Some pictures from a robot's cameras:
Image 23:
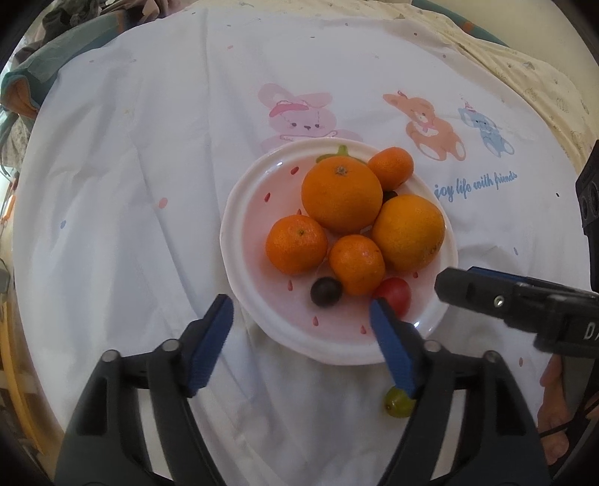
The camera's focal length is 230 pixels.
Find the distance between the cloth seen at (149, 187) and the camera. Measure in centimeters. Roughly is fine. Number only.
18
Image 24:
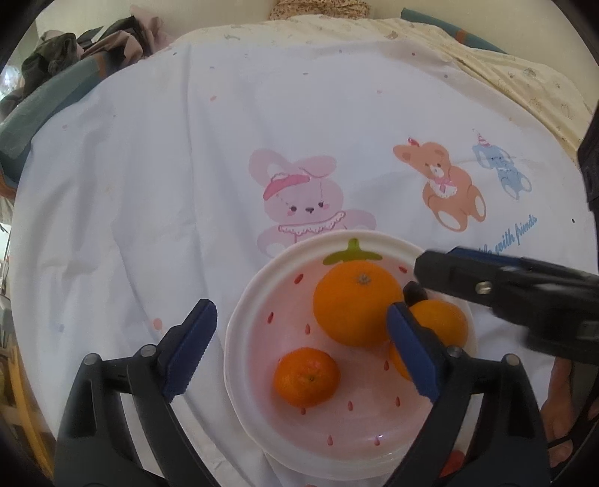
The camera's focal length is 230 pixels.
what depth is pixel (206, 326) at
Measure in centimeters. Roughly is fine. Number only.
10
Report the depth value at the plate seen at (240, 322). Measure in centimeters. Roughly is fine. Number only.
15
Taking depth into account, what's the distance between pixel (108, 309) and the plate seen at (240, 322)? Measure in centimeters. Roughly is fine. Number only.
13
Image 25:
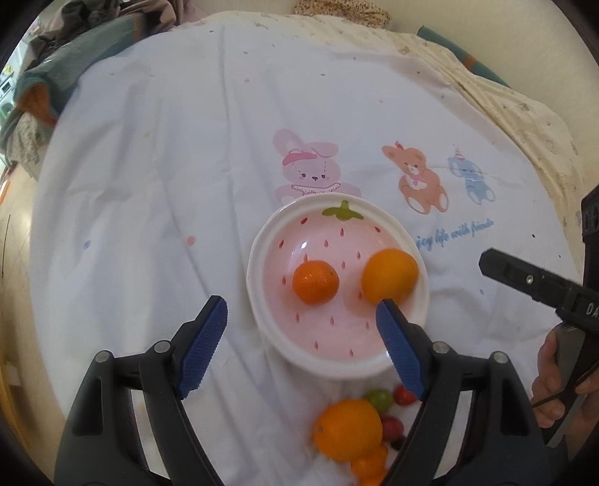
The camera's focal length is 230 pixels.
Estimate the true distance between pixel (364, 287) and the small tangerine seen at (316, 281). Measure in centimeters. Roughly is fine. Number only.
6
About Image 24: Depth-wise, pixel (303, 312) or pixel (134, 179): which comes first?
pixel (303, 312)
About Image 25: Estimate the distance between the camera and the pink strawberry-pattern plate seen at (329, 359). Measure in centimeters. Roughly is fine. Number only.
19
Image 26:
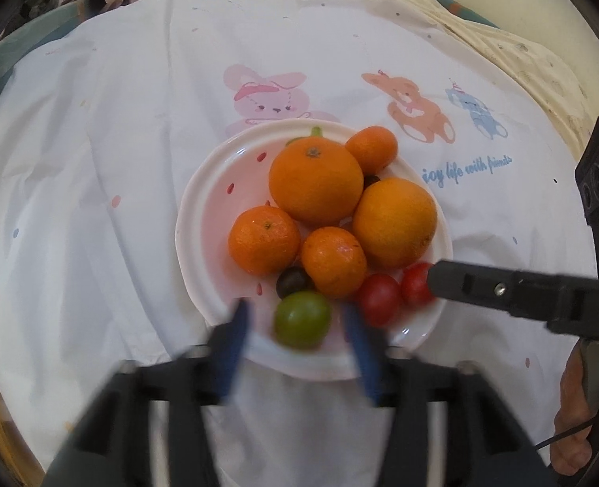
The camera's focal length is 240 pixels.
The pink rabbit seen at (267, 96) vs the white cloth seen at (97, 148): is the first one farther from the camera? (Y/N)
Y
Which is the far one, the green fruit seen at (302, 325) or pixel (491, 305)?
green fruit seen at (302, 325)
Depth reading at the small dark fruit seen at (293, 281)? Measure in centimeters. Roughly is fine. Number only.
14
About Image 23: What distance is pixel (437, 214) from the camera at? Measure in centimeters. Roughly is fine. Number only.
16
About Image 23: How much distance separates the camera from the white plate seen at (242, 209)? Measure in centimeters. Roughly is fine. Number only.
18
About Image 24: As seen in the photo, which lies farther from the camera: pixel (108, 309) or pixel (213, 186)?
pixel (213, 186)
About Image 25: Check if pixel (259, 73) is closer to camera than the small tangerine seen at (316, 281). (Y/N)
N
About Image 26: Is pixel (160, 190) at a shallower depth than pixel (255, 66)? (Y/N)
Y
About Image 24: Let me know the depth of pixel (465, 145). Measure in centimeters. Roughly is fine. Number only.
27
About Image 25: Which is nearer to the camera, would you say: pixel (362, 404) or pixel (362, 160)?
pixel (362, 404)
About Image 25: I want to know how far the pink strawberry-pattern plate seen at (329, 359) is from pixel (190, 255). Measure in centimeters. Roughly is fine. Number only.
17
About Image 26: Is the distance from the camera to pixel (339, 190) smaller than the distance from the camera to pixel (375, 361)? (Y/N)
N
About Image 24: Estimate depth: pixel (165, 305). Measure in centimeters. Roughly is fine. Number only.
16
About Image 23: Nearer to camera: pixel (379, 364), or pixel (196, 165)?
pixel (379, 364)
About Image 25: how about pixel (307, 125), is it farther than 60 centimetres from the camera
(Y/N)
N
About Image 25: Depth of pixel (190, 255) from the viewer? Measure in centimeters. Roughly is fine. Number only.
21
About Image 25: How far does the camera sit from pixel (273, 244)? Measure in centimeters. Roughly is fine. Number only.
23
